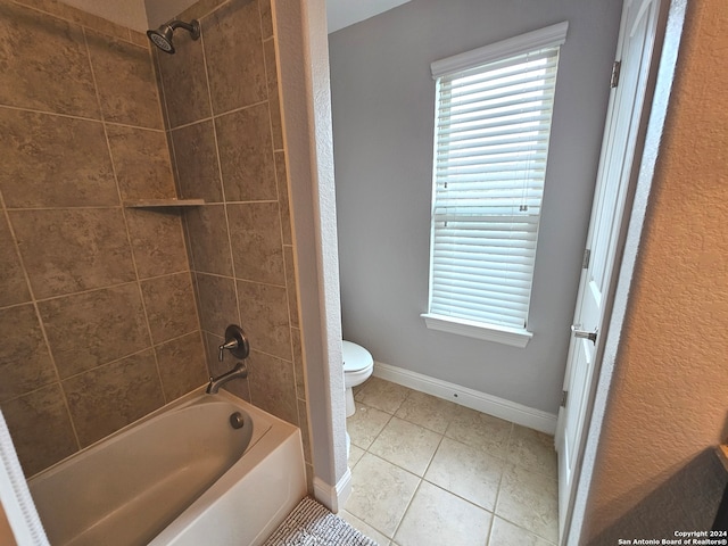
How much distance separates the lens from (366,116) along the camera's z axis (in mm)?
1753

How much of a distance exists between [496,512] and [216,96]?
2.03 metres

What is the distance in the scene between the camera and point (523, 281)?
1502 millimetres

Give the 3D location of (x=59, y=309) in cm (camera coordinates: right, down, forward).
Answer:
(-112, 14, 101)

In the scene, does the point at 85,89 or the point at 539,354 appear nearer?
the point at 85,89

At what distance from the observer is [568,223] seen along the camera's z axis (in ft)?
4.34

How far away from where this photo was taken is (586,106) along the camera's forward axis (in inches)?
47.3

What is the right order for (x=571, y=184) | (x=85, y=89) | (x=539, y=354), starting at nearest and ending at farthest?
(x=85, y=89)
(x=571, y=184)
(x=539, y=354)

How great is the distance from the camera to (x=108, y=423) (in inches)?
46.3

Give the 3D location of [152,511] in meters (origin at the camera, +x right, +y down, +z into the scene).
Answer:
(-0.90, 1.01, 1.17)

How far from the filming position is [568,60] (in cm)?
120

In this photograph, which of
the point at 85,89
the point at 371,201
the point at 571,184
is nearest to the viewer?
the point at 85,89

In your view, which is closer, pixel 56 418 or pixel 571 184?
pixel 56 418

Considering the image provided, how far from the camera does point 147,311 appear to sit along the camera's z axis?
1.23 metres

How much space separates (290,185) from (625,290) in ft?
3.01

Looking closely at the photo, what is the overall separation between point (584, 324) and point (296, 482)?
140cm

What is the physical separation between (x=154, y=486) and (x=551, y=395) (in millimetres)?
2038

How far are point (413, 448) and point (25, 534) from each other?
4.98 ft

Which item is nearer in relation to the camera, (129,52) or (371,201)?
(129,52)

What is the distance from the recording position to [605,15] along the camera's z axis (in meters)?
1.11

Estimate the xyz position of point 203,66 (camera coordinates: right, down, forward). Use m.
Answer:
(-0.59, -0.75, 1.00)

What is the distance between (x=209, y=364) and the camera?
1.46 meters

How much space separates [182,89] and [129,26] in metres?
0.31
